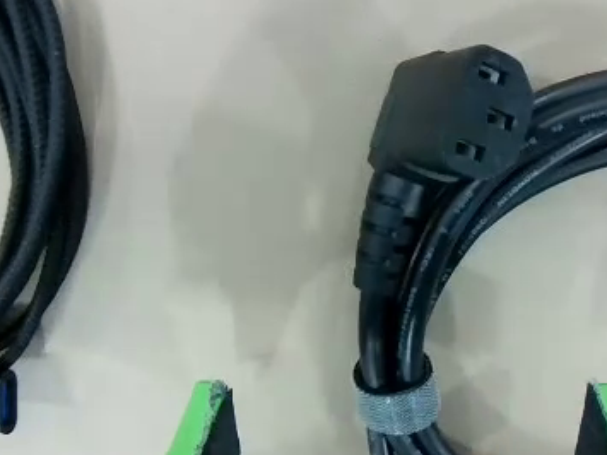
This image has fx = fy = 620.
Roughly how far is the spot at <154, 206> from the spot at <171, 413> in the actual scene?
Roughly 6.1 centimeters.
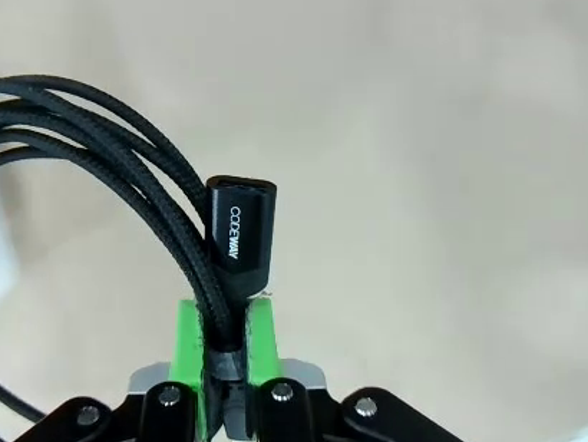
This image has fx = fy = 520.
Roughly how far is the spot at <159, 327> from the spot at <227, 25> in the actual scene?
Roughly 24.5 centimeters.
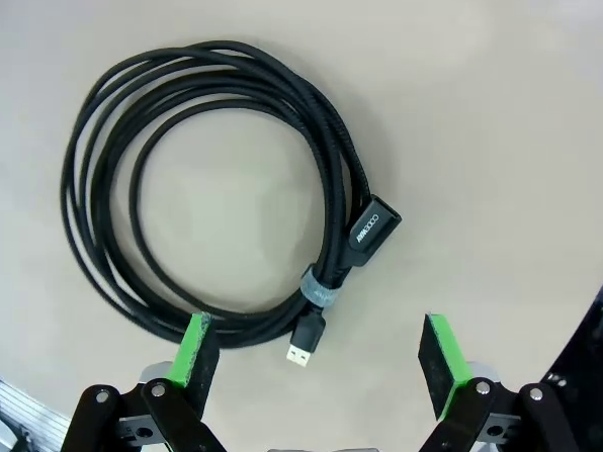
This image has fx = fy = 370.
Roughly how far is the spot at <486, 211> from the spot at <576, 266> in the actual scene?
Roughly 8.1 centimeters.
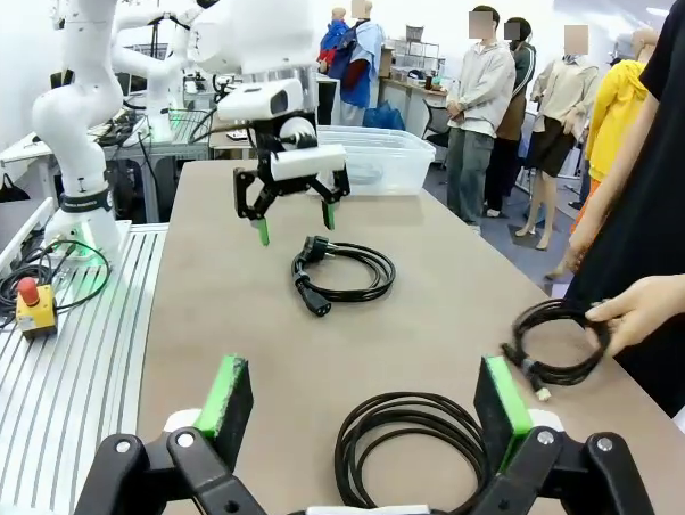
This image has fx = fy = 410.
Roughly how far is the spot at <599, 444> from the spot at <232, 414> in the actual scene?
Roughly 10.1 centimeters.
